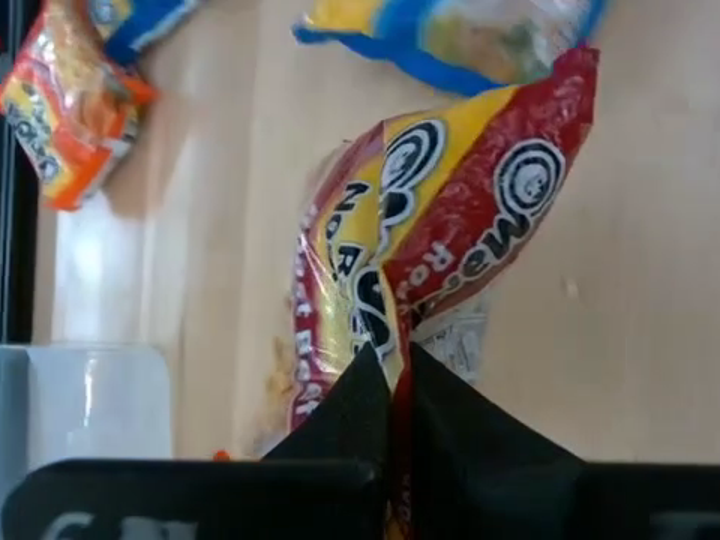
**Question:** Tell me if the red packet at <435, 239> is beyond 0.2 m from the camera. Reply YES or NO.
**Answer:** NO

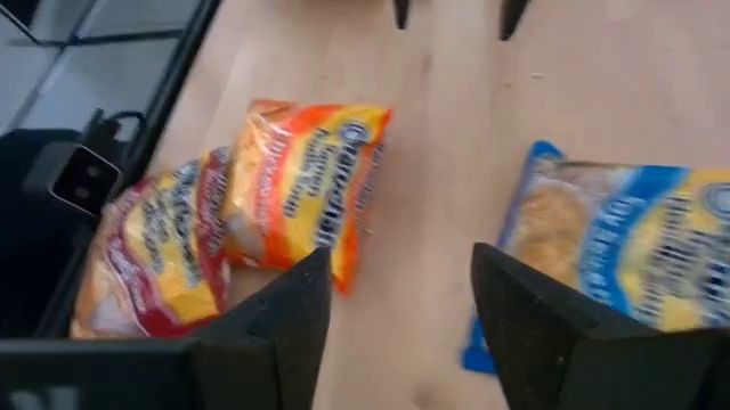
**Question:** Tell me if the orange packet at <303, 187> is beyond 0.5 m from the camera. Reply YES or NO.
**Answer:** NO

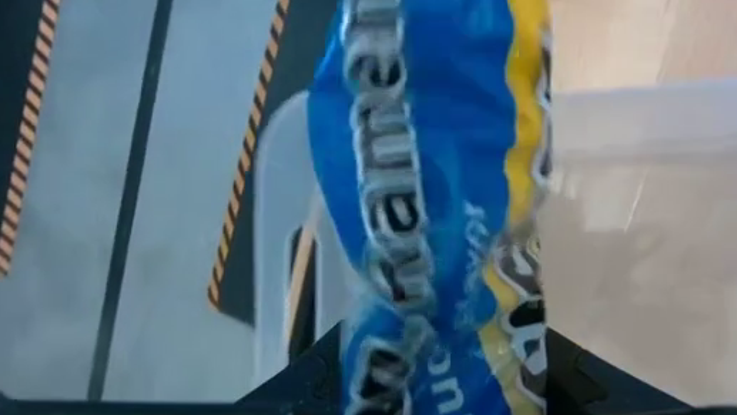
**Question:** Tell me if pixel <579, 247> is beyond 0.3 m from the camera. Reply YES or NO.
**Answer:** NO

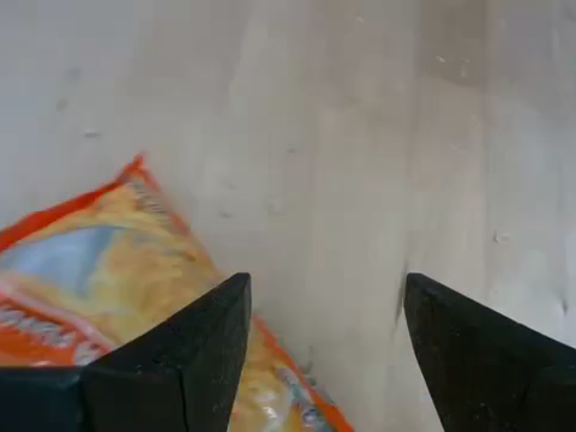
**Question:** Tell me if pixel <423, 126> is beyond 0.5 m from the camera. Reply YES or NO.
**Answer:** NO

